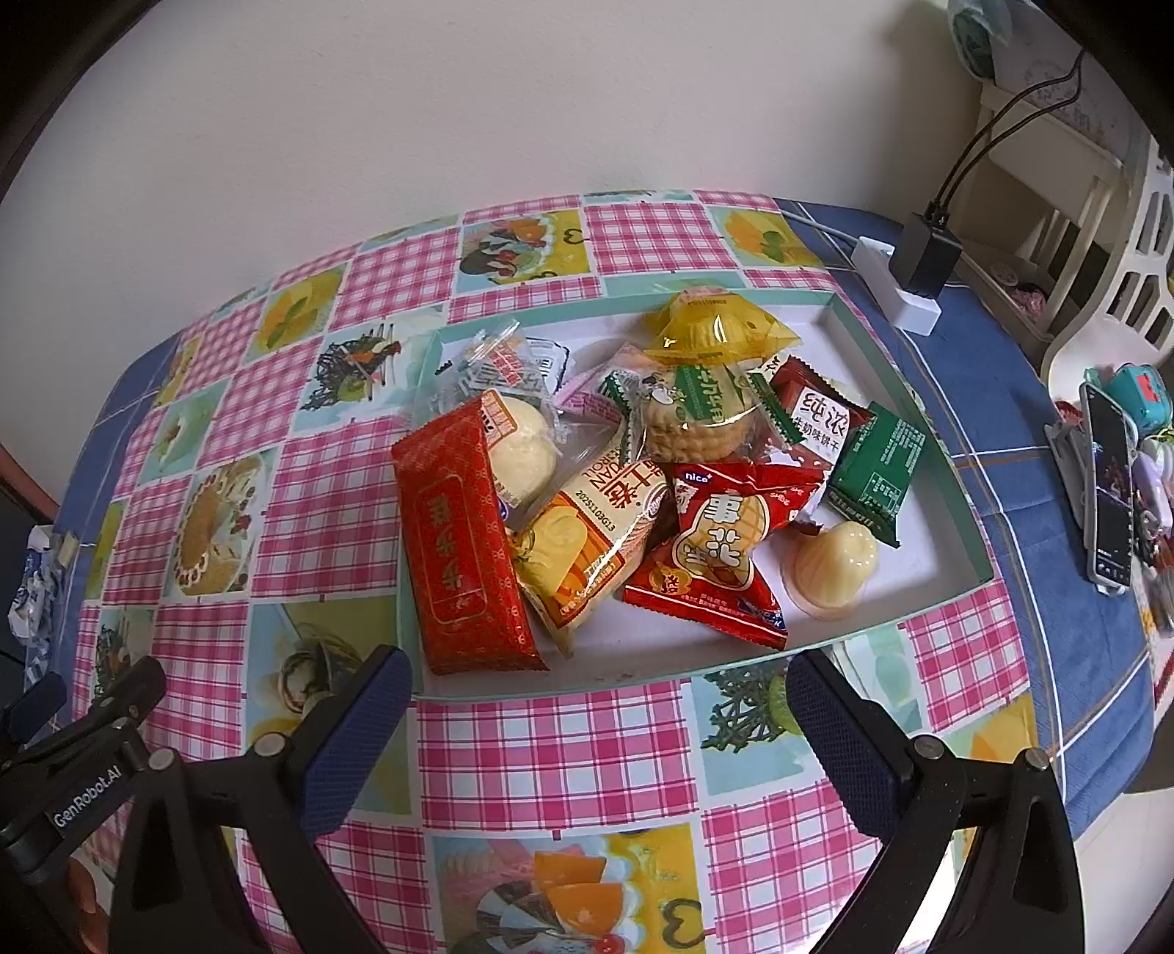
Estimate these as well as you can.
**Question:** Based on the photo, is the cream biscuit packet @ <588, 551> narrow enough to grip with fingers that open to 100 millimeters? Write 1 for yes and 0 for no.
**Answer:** 1

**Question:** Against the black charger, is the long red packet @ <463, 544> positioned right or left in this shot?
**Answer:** Left.

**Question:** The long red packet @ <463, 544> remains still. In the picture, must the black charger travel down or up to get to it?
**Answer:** Down.

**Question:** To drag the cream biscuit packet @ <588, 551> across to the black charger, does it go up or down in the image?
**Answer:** Up.

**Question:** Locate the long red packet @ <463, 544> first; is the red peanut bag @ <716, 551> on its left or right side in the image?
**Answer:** Right.

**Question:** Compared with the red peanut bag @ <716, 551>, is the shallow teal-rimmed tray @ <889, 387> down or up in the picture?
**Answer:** Up.

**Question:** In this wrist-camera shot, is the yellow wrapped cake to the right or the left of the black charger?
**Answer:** Left.

